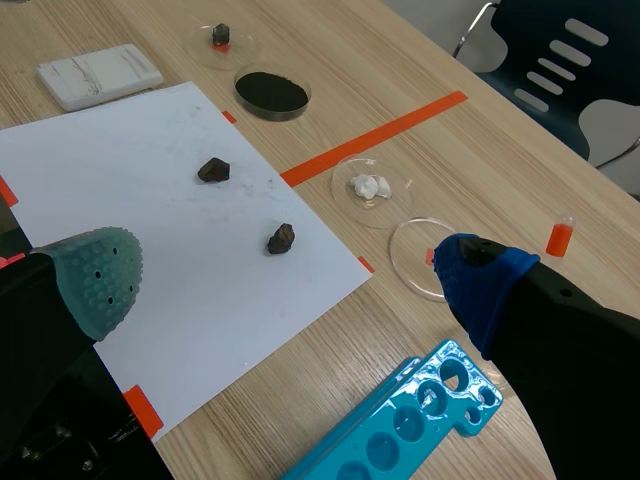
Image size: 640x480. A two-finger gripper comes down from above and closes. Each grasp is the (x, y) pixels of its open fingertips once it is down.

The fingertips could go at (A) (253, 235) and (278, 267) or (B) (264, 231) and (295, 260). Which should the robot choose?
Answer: B

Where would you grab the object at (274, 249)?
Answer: [[266, 230], [297, 259]]

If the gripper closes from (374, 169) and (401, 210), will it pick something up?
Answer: No

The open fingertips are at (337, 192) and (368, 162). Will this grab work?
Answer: No

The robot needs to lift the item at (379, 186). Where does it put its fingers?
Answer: [[359, 172], [377, 209]]

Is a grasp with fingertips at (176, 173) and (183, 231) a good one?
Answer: No

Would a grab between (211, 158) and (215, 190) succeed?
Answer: Yes

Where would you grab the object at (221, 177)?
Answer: [[207, 156], [220, 193]]

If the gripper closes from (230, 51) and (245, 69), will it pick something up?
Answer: No

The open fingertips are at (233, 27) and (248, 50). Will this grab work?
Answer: No

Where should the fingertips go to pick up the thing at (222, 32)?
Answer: [[205, 26], [236, 53]]

